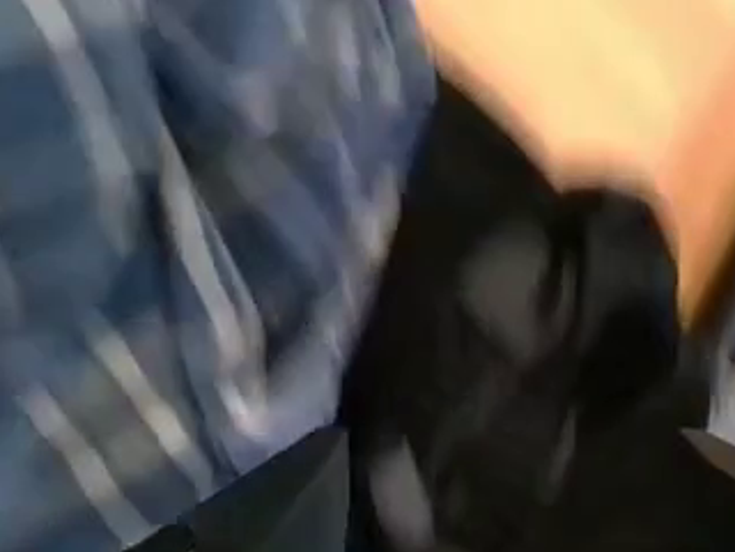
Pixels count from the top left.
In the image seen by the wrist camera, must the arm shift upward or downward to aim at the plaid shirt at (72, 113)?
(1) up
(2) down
(1)
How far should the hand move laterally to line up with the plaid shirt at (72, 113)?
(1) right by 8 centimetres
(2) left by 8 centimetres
(2)
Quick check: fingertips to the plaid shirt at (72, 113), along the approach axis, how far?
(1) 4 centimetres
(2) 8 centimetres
(1)
